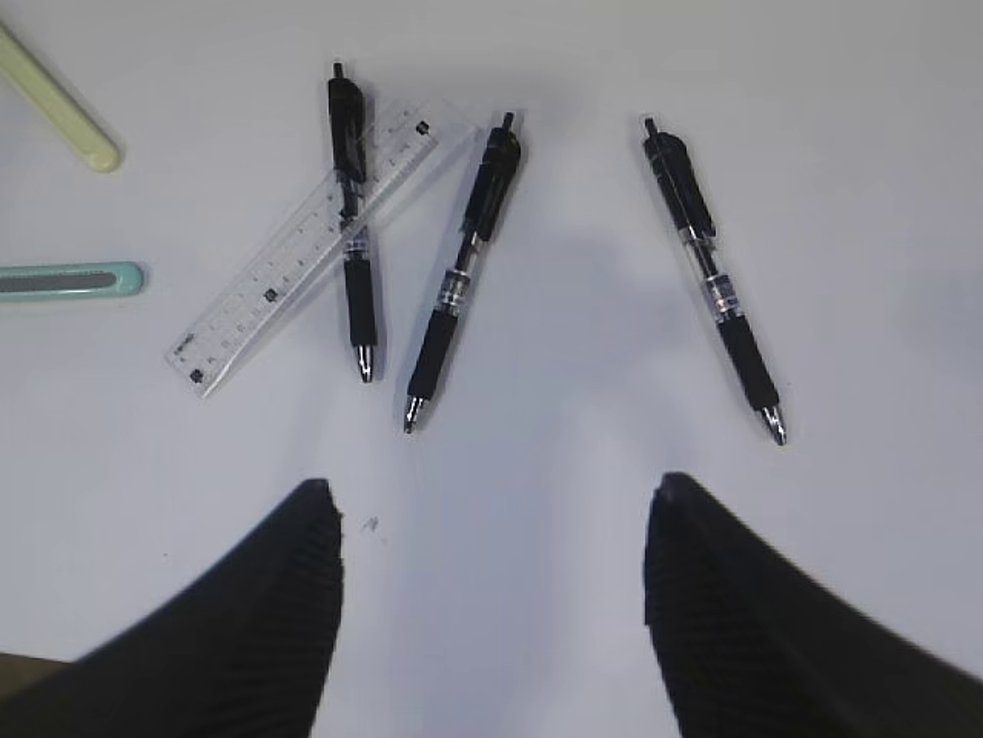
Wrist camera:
Q1. Is the gripper going to be short of the yellow knife even after moving 500 mm in the direction it points?
A1. no

Q2. The distance from the gripper fingertips to the ruler at column 410, row 134 is what?
A2. Estimated at 239 mm.

Q3. Homework: given the wrist camera view, must the robot's hand move up or down to point directly at the yellow knife?
A3. In the picture, up.

Q4. How should I move, left or right, to get my gripper in line with the yellow knife?
A4. I'm going with left.

